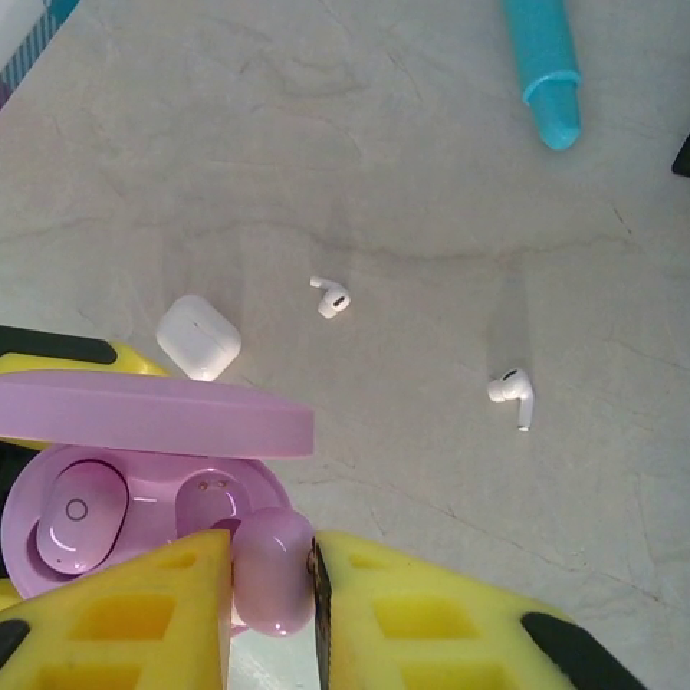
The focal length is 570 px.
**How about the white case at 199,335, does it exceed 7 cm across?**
No.

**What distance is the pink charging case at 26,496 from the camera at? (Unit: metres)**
Roughly 0.110 m.

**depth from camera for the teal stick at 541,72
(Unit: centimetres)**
Roughly 32.7 cm.

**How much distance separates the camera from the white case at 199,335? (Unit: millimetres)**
Roughly 369 mm.

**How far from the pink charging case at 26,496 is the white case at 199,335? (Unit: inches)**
Roughly 10.3 in.

